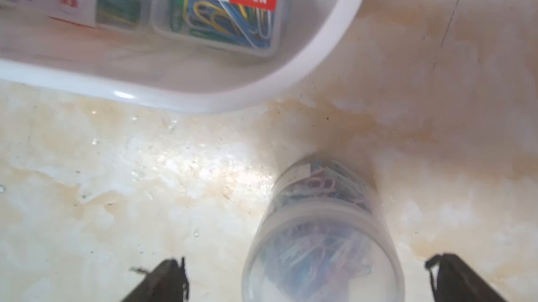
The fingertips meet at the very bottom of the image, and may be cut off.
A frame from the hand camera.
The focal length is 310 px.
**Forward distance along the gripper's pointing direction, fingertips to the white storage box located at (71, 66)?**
0.030 metres

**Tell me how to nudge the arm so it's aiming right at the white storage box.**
0.074 metres left / 0.054 metres up

